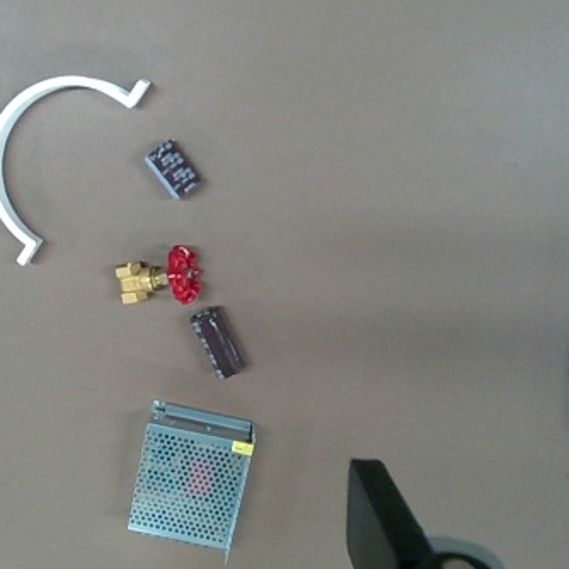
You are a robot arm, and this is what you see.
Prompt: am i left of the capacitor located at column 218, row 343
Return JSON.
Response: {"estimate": true}

